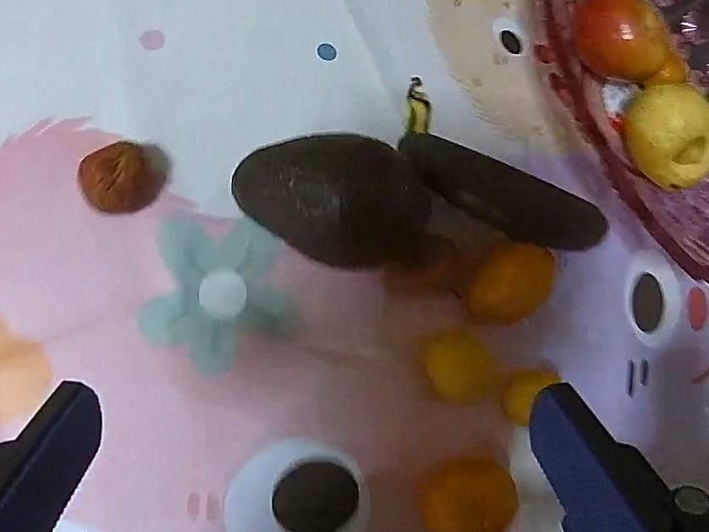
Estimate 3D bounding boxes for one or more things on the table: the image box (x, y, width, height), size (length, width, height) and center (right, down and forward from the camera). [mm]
- dark brown avocado: [232, 134, 199, 135]; [78, 48, 50]; [-12, -24, 218] mm
- brown shriveled fruit: [78, 141, 85, 73]; [33, 26, 25]; [-99, -36, 202] mm

